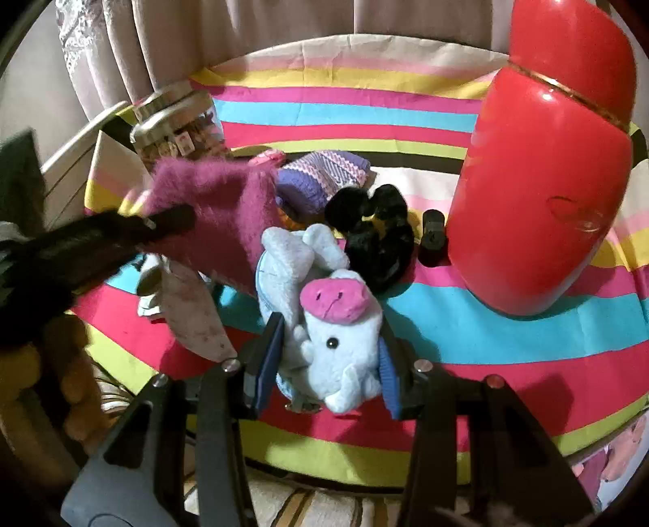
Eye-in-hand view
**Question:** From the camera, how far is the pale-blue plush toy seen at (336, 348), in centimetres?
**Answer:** Roughly 10.2 centimetres from the viewpoint.

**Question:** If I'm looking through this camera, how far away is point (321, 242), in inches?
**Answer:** That's 5.6 inches.

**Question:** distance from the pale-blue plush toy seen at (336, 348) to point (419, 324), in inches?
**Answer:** Around 3.8 inches.

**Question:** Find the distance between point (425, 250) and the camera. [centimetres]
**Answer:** The depth is 19.1 centimetres.

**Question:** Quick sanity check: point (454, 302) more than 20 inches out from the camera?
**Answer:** No.

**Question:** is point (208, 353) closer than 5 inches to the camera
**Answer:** No.

